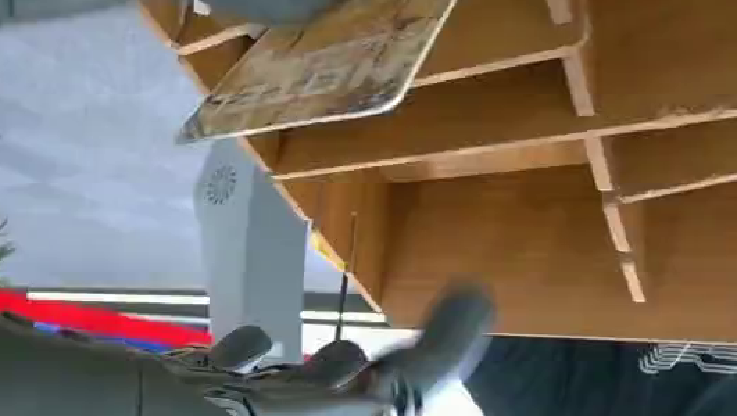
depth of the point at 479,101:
17 centimeters
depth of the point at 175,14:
17 centimeters
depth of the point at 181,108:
226 centimeters
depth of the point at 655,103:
15 centimeters
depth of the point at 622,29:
16 centimeters
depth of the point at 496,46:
15 centimeters
